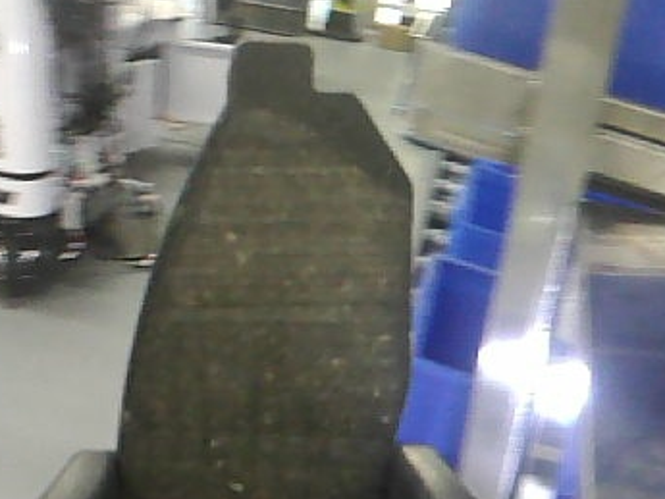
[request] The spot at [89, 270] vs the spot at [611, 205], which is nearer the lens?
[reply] the spot at [611, 205]
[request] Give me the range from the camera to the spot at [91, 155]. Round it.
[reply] around 2.36 metres
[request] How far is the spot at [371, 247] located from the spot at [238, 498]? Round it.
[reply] around 0.03 metres
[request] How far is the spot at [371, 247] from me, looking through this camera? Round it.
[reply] around 0.12 metres
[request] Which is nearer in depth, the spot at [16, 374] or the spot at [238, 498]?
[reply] the spot at [238, 498]
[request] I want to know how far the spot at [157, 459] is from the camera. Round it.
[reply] around 0.11 metres
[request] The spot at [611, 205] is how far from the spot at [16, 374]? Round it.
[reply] around 1.39 metres
